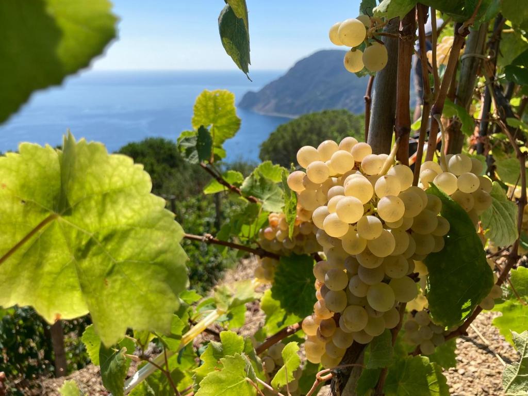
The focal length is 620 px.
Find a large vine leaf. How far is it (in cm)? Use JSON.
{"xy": [456, 267], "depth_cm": 53.4}
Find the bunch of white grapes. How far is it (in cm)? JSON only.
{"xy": [362, 241], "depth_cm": 53.0}
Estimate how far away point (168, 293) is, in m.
0.425
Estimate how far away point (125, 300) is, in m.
0.432
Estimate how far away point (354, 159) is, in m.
0.577
